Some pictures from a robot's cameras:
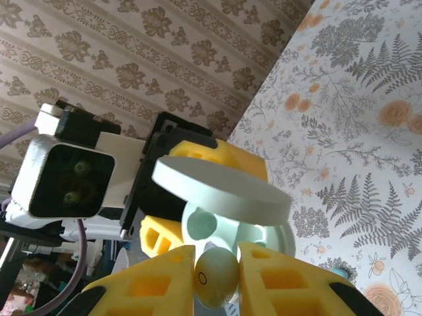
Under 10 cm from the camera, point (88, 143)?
no
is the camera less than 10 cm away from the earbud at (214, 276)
yes
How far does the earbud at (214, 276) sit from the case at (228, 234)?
roughly 3.2 cm
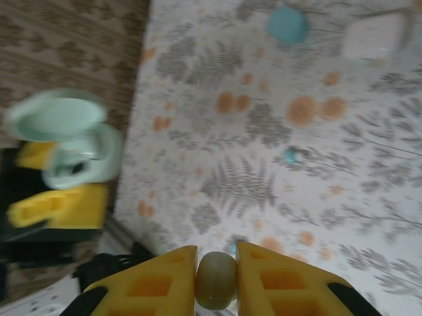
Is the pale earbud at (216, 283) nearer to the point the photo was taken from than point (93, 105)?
yes
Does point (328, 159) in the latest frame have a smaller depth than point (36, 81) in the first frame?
yes
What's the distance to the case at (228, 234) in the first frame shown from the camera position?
roughly 11.3 cm
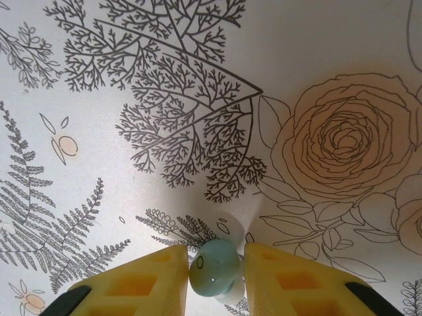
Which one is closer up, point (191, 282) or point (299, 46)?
point (299, 46)
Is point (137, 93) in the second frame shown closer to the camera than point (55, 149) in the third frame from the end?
no
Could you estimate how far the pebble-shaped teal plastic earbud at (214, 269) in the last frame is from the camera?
roughly 8.5 cm
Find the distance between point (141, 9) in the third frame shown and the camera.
roughly 6.8 cm
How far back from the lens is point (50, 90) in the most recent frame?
roughly 8.2 cm
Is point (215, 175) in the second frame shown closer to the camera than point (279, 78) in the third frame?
no
